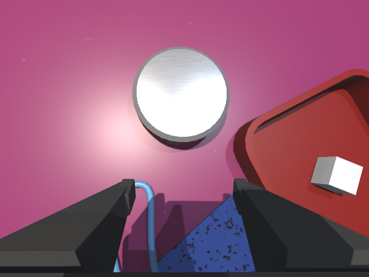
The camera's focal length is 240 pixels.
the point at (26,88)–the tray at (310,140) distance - 280 mm
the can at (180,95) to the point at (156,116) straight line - 27 mm
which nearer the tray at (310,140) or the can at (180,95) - the can
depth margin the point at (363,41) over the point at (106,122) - 38 mm
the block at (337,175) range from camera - 212 mm
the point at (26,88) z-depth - 225 mm
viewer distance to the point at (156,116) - 199 mm
